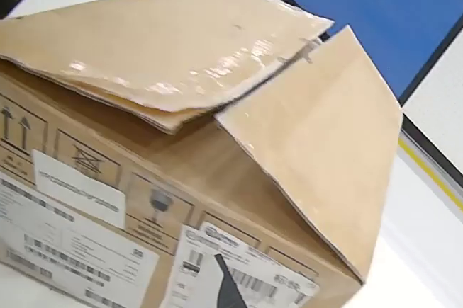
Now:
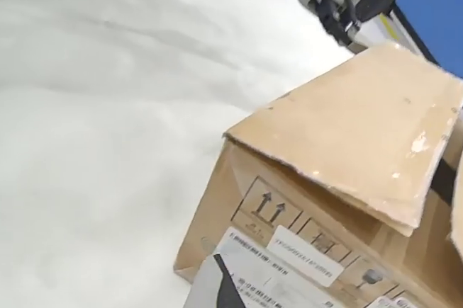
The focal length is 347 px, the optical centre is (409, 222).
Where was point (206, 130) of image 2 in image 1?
out of view
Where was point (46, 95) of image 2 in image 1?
out of view
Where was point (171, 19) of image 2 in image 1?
out of view
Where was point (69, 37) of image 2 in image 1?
out of view
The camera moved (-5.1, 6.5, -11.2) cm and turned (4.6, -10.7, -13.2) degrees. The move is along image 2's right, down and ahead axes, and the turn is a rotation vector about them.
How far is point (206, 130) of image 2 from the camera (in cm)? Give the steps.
Match in image 1: out of view, so can't triangulate
Depth by eye ≈ 37.6 cm
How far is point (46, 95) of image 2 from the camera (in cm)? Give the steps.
Match in image 1: out of view, so can't triangulate
Depth by eye ≈ 28.4 cm
